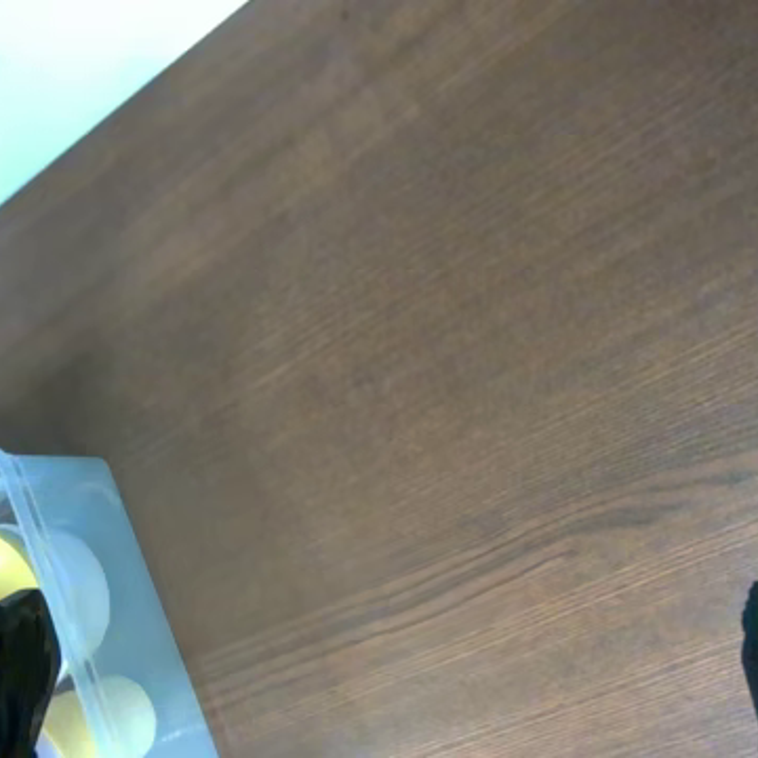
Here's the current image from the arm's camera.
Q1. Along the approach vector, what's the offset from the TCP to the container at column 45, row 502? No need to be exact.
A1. About 27 cm

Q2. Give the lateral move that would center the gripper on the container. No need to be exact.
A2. Left 21 cm

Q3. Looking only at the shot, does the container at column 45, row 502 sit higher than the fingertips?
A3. Yes

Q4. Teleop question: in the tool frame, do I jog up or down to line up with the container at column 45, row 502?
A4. Down

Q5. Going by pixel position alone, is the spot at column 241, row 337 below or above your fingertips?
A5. Above

